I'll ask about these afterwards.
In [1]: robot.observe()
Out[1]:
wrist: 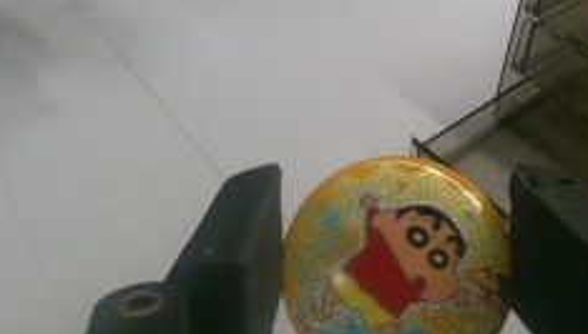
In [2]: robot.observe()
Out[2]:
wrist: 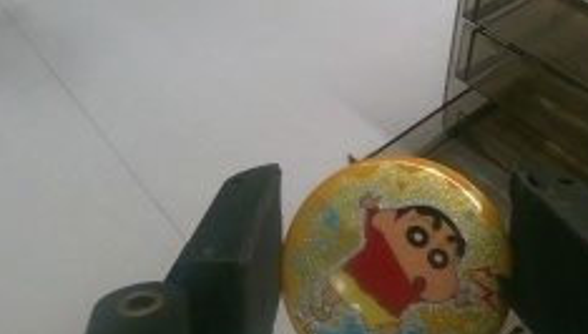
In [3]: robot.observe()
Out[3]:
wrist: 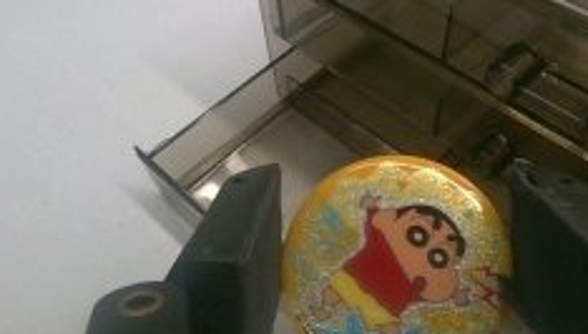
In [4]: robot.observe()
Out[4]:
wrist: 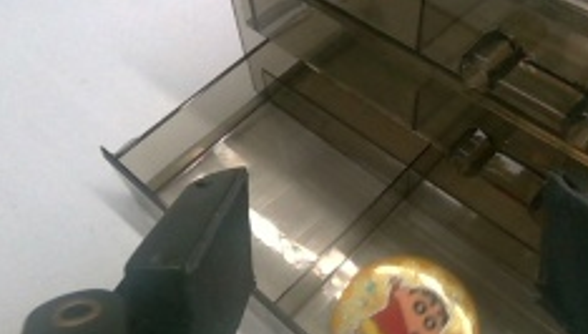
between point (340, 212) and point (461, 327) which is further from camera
point (340, 212)
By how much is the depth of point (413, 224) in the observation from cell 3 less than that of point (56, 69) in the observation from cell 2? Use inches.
10.5
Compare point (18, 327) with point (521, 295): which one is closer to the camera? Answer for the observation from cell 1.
point (521, 295)
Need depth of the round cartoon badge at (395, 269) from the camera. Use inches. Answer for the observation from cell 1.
3.2
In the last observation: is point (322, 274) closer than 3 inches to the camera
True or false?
False.
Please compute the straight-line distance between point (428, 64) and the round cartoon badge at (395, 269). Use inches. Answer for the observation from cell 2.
10.2
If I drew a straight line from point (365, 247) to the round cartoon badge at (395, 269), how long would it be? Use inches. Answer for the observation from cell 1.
0.2
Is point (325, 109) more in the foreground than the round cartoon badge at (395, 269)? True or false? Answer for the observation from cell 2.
False.
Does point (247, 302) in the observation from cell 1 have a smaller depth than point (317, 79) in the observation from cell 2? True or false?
True.
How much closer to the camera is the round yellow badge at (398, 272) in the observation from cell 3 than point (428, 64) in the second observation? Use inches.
9.4
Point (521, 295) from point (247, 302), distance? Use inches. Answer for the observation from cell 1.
1.7
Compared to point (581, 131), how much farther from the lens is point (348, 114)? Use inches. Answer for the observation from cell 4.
4.3
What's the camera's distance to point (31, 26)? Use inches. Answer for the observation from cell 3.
11.5
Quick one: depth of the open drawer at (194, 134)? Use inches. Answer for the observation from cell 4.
8.3
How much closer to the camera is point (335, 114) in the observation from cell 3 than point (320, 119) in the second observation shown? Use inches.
2.8
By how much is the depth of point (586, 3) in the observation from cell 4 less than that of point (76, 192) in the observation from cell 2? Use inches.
7.2
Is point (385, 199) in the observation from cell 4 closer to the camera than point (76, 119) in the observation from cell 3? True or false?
True.
